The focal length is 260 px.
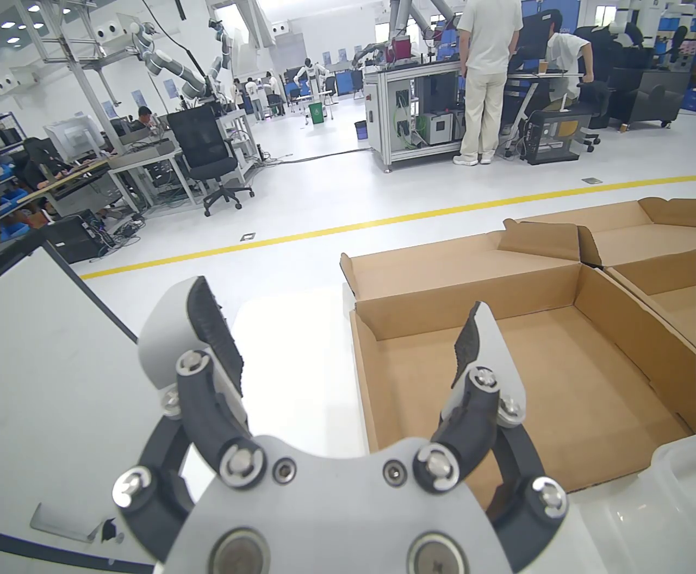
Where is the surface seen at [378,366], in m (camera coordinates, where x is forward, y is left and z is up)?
(0.309, -0.048, -0.090)

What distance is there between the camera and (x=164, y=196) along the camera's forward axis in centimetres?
364.1

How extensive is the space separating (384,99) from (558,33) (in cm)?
188.9

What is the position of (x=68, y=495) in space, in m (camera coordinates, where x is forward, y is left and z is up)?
(0.337, 0.401, -0.304)

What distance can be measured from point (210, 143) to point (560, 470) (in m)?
3.563

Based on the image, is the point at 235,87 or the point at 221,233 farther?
the point at 235,87

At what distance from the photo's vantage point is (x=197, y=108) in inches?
104.08

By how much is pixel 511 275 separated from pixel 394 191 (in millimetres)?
2377

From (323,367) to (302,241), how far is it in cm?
179.7

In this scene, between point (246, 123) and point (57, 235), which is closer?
point (57, 235)

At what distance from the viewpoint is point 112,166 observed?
121.24 inches

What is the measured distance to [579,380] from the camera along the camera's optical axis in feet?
0.904

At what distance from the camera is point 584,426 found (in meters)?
0.240

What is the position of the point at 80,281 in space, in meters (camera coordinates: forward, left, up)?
(0.467, 0.492, 0.019)

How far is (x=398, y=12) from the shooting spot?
8.002 ft

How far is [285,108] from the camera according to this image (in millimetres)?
6022

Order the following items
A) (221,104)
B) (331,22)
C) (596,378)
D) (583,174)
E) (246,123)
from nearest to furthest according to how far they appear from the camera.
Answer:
(596,378) → (583,174) → (221,104) → (246,123) → (331,22)

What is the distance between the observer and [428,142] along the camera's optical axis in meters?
2.829

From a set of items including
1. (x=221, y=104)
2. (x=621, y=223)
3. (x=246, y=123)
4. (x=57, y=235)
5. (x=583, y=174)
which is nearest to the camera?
(x=621, y=223)

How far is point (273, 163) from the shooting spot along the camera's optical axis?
4.066 m

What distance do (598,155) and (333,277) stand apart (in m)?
3.100

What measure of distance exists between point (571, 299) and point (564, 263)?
5.5 centimetres

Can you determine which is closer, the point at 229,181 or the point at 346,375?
the point at 346,375
